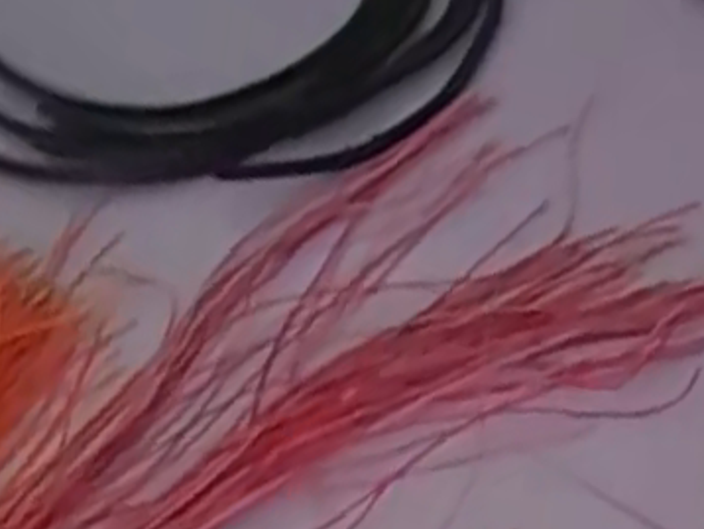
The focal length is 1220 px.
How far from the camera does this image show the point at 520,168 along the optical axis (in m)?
0.56

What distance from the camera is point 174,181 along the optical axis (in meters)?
0.58

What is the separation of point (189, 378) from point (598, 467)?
167 mm

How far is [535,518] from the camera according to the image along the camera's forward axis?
0.44 m

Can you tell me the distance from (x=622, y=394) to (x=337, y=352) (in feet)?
0.38

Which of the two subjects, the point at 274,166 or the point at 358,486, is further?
the point at 274,166

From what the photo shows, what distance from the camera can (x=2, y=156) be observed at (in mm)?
620

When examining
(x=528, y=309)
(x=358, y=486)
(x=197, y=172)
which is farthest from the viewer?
(x=197, y=172)

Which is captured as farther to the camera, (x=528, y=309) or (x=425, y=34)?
(x=425, y=34)

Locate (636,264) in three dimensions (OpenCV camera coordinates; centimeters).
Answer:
(12.1, 0.0, 51.1)

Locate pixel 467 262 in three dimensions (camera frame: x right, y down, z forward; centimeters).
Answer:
(5.0, -0.1, 53.3)

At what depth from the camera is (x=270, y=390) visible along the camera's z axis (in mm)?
487

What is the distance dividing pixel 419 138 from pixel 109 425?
7.72 inches

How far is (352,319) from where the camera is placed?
1.679 feet

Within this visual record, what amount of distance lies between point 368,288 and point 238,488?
4.20 inches

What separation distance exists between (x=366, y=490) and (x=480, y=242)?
13.7 centimetres

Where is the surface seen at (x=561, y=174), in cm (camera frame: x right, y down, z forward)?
(9.7, -4.2, 55.8)

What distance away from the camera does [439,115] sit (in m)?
0.58

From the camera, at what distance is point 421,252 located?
21.11 inches

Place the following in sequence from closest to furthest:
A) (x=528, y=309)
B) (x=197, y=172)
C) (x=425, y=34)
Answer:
(x=528, y=309) < (x=197, y=172) < (x=425, y=34)

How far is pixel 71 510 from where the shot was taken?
18.25 inches

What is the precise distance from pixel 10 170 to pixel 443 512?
29.5cm
